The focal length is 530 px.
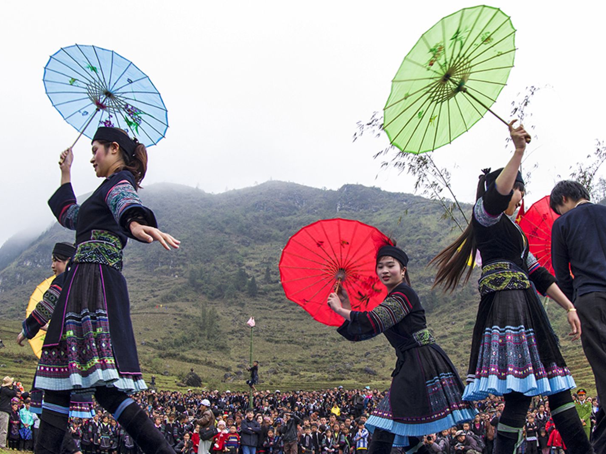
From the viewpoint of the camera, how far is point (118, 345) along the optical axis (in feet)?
9.60

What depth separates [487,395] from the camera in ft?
10.6

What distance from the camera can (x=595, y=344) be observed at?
9.44 feet

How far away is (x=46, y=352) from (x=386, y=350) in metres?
75.8

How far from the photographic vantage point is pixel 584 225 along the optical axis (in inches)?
128

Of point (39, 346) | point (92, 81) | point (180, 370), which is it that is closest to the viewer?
point (92, 81)

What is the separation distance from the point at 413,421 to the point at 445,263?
1.22 m

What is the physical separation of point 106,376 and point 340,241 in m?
2.64

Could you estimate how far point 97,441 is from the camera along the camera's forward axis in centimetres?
1744

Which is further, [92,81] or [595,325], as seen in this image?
[92,81]

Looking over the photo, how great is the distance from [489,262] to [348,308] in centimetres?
144

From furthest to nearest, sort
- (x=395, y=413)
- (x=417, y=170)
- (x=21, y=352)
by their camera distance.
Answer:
(x=21, y=352)
(x=417, y=170)
(x=395, y=413)

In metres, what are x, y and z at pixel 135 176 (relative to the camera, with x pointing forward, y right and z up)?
(3.51, -1.11, 0.33)

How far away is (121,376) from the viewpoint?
9.38ft

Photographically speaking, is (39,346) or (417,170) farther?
(417,170)

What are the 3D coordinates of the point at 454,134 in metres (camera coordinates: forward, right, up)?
(3.89, 1.12, 0.68)

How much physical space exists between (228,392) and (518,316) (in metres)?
33.6

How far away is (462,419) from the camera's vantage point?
11.2 feet

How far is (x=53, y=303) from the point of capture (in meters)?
3.85

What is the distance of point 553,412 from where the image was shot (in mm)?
3069

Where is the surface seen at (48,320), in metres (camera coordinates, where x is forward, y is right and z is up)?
(3.80, -1.82, -0.67)

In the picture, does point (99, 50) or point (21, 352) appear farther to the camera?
point (21, 352)

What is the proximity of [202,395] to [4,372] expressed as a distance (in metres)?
19.5
